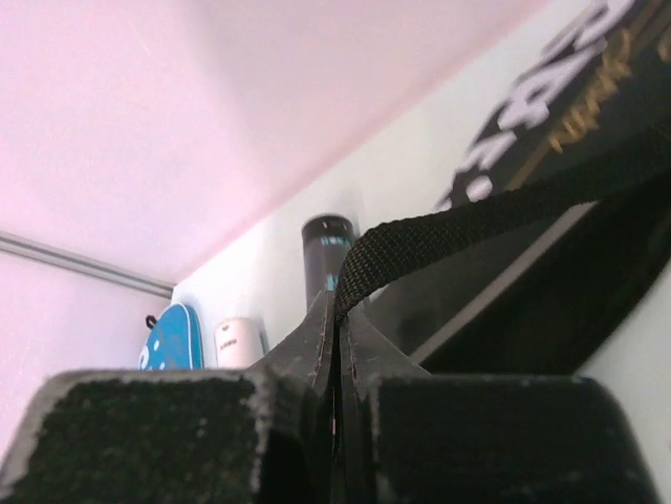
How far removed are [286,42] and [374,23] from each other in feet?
0.346

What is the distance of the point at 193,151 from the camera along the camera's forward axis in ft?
2.048

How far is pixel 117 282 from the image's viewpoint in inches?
36.89

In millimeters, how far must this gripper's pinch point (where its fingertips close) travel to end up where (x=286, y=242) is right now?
527

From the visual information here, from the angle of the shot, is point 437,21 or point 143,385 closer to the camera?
point 143,385

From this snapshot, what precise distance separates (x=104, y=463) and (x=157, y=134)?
642 mm

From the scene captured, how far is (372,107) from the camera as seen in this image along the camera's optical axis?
22.13 inches

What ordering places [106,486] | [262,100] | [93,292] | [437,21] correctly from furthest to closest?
[93,292]
[262,100]
[437,21]
[106,486]

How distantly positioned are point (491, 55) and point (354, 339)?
1.642 ft

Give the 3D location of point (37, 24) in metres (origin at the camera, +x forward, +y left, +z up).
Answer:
(0.458, 0.335, 0.253)

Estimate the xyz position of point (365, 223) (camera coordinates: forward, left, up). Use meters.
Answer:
(0.539, -0.041, 0.035)

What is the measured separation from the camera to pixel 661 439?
24.7cm

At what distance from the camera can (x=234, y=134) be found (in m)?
0.599

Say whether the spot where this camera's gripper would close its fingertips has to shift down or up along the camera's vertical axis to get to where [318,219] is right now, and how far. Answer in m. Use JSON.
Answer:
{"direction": "up", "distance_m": 0.054}

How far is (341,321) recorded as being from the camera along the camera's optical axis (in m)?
0.110

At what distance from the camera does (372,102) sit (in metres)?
0.556

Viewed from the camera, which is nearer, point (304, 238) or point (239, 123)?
point (304, 238)

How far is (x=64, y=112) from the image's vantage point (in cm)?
55.9

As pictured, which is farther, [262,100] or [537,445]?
[262,100]

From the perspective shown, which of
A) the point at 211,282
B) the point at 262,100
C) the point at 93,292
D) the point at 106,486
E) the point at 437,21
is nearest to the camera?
the point at 106,486

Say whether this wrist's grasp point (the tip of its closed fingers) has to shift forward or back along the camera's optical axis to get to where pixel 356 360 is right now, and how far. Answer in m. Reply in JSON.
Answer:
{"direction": "back", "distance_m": 0.066}

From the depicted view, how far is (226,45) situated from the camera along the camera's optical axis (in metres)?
0.483

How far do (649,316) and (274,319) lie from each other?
46.3 cm

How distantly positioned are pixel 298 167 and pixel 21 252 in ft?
2.024

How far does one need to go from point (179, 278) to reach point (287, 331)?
19.14 inches

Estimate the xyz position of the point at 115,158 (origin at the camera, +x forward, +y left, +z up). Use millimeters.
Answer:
(632, 341, 143)

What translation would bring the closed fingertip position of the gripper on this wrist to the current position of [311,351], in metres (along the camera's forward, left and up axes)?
(-0.060, 0.004, -0.005)
